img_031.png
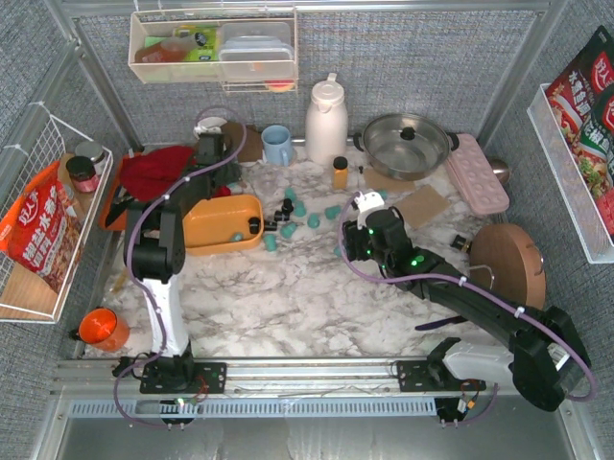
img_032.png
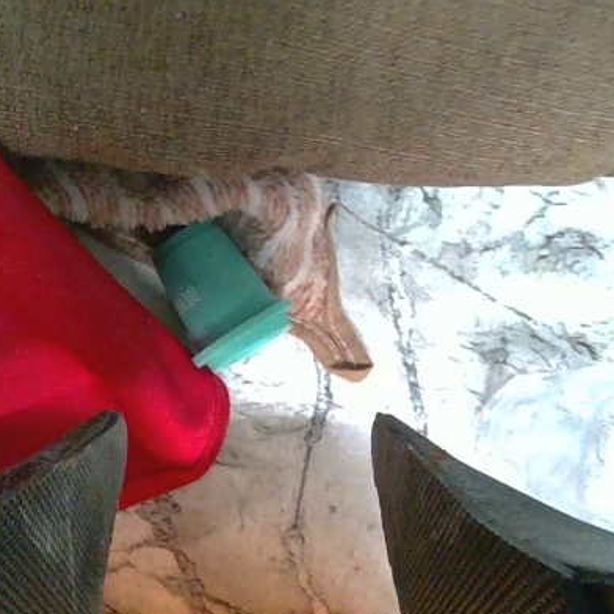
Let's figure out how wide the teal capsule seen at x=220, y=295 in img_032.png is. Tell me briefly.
I'd put it at 0.028 meters.
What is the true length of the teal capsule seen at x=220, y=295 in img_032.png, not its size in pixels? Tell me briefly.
I'd guess 0.044 meters.
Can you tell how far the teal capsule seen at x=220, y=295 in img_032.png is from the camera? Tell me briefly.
The teal capsule seen at x=220, y=295 in img_032.png sits about 0.189 meters away.
